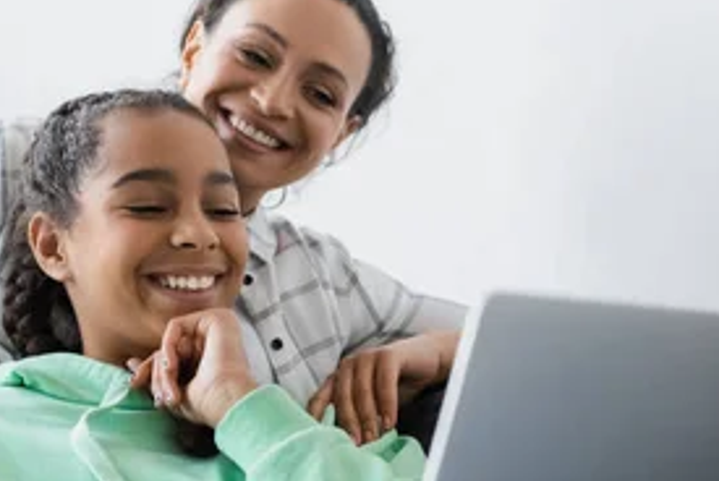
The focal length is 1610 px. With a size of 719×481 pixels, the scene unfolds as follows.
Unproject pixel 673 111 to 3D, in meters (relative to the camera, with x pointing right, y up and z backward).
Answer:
(0.34, 0.14, -1.76)

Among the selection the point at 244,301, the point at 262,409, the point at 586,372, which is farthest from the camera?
the point at 244,301

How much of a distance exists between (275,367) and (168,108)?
31cm

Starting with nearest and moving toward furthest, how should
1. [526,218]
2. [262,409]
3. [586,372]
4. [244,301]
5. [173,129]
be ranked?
1. [586,372]
2. [262,409]
3. [173,129]
4. [244,301]
5. [526,218]

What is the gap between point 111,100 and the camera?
139cm

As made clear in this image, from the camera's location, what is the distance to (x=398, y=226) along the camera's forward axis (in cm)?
208

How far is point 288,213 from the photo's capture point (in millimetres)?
2227

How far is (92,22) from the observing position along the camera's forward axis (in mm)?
2577

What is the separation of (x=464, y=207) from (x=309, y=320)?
17.1 inches

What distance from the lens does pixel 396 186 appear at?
208cm

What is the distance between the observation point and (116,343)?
1.31 metres

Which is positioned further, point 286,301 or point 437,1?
point 437,1

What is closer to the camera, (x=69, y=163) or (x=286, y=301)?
(x=69, y=163)

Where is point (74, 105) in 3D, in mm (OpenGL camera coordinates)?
(-253, 119, -1443)

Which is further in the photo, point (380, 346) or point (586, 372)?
point (380, 346)

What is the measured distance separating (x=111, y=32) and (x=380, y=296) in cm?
98

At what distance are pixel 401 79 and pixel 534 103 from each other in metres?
0.22

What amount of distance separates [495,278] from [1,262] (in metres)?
0.67

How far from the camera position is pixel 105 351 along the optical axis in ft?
4.31

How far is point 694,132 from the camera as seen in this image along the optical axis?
1739 mm

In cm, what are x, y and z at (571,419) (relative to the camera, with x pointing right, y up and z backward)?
(11, -9, -82)

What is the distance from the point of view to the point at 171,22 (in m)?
2.42

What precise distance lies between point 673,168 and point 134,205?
2.31ft
